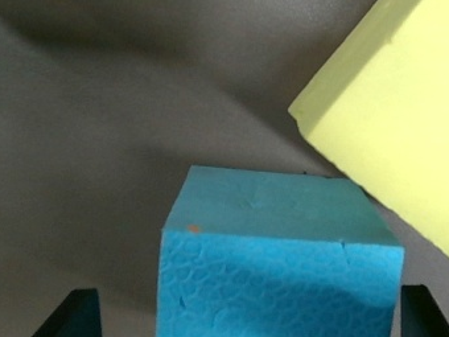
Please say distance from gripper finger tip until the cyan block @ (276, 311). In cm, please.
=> approx. 4.7 cm
